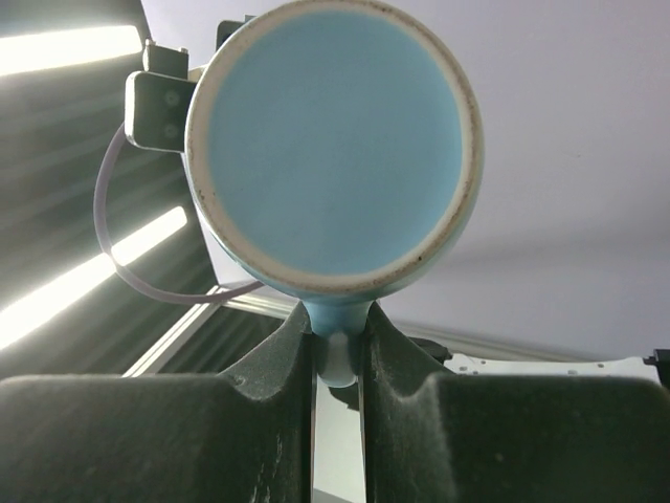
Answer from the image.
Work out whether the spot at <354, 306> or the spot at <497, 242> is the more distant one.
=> The spot at <497, 242> is farther.
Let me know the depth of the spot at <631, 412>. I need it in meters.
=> Maybe 0.033 m.
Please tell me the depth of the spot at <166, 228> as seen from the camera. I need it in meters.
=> Looks like 2.263 m.
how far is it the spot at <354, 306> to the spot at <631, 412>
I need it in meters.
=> That's roughly 0.075 m.
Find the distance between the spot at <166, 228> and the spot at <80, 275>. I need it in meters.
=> They're about 0.480 m apart.
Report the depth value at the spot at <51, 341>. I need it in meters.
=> It's about 2.011 m away.
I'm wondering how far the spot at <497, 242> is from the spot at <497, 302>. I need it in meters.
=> Best guess: 0.123 m.
